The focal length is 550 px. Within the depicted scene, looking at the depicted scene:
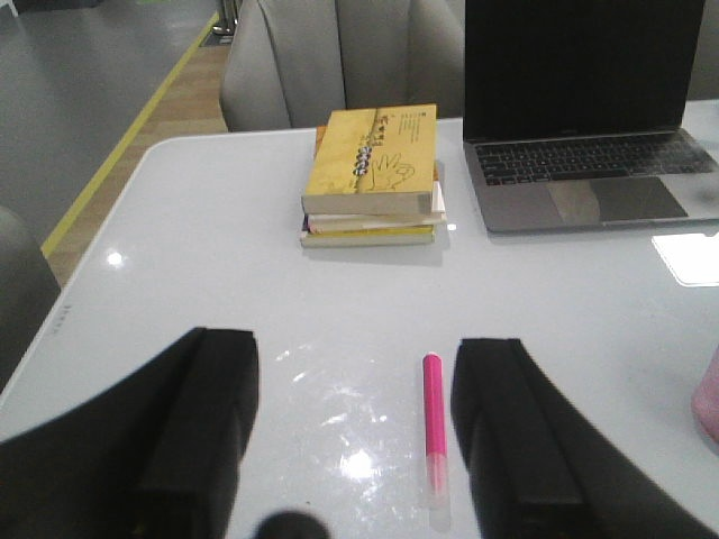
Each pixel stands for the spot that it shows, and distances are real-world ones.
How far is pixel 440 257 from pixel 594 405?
0.221 meters

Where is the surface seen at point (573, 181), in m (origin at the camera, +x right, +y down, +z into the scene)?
(0.264, -0.078, 0.687)

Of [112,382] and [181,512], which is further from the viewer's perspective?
[112,382]

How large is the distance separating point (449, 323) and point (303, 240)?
7.85 inches

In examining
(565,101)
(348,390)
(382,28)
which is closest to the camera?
(348,390)

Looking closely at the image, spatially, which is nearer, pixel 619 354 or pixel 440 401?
pixel 440 401

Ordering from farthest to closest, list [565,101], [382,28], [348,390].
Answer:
[382,28]
[565,101]
[348,390]

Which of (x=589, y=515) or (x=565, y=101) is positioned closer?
(x=589, y=515)

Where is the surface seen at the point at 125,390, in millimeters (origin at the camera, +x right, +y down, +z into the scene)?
(-36, 22, 85)

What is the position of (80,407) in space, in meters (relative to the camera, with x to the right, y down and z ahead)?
(-0.040, 0.023, 0.080)

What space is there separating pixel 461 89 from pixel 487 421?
1.010 metres

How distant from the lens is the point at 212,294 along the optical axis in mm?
588

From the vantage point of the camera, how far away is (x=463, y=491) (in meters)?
0.399

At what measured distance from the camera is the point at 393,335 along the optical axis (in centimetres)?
52.4

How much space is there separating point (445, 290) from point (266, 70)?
2.155ft

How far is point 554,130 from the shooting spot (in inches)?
30.63

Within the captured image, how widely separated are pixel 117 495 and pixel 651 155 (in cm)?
78.1

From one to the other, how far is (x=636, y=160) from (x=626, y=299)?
257 millimetres

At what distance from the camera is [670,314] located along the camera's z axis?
1.703 ft

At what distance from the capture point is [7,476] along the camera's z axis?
6.4 centimetres

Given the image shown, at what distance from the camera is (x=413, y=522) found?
388 millimetres

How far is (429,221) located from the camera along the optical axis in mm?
621

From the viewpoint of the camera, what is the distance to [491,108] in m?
0.763
